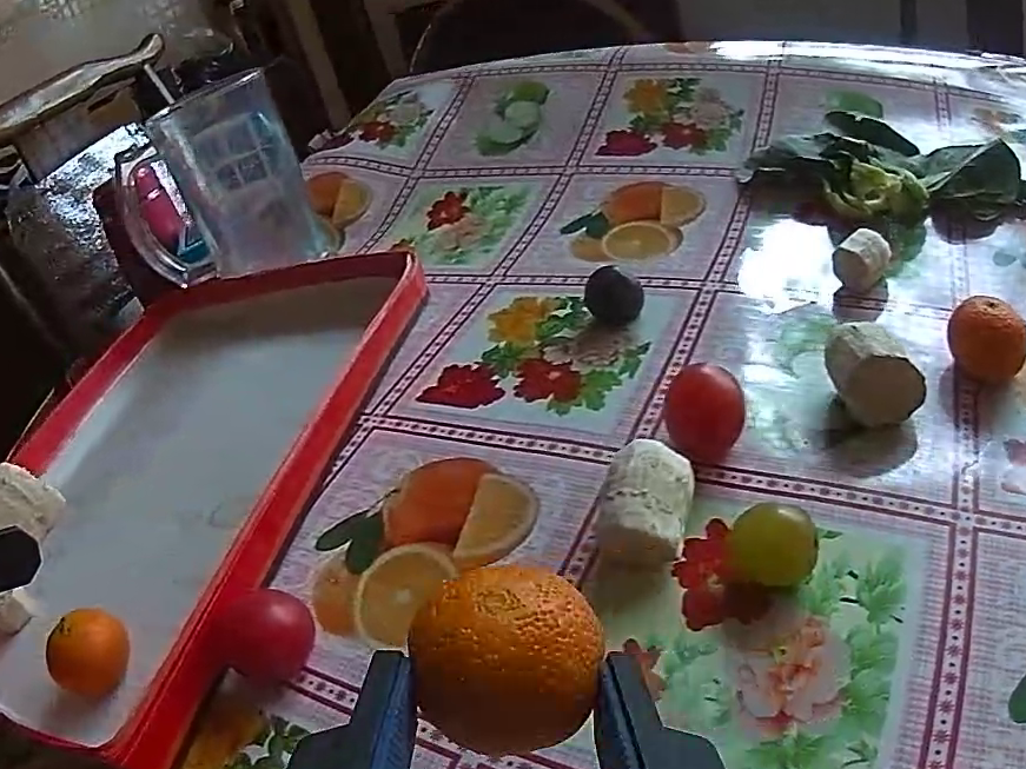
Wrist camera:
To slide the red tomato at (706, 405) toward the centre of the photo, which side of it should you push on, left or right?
right
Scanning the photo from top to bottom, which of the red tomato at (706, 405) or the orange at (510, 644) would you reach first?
the red tomato
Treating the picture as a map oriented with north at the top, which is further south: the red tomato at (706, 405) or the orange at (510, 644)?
the orange
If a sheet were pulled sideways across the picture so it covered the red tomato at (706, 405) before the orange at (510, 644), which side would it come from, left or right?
right
